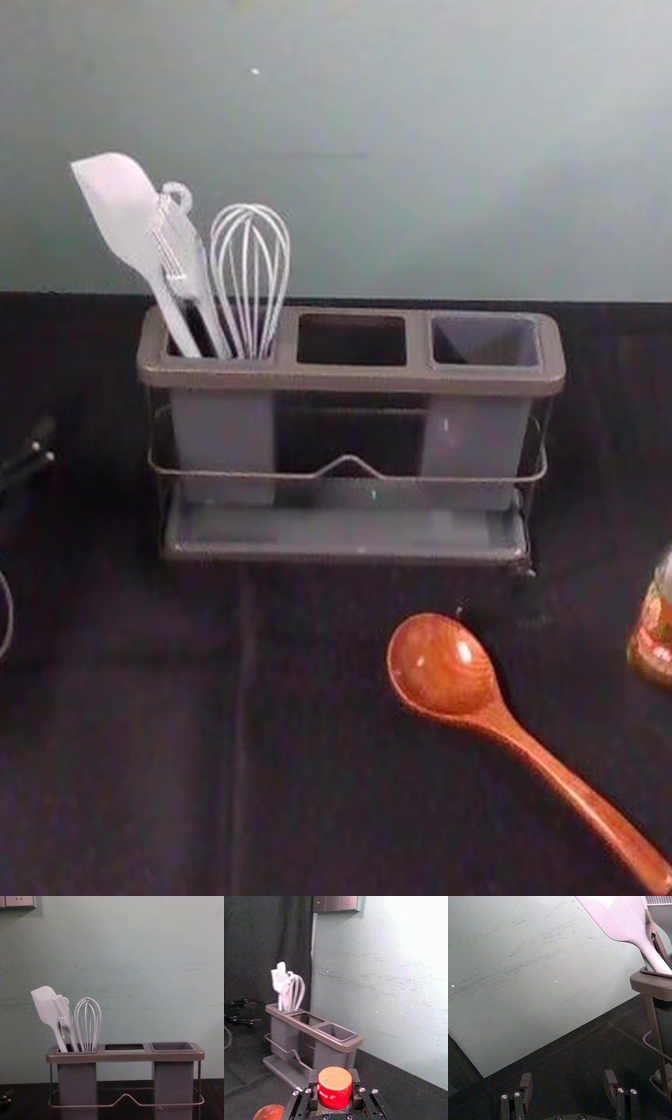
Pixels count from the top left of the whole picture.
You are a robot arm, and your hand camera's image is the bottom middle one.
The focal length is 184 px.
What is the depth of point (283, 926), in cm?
94.8
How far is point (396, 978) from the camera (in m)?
0.788
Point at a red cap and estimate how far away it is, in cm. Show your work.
Pixel: (334, 1088)
Edge pixels: (332, 1109), (336, 1066)
Apparent span = √((336 − 332)² + (1109 − 1066)²) = 43 px
True span ≈ 3.0 cm
Distance = focal length × true span ÷ apparent span = 184 × 3.0 ÷ 43 = 12.8 cm
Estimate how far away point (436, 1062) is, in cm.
75.0
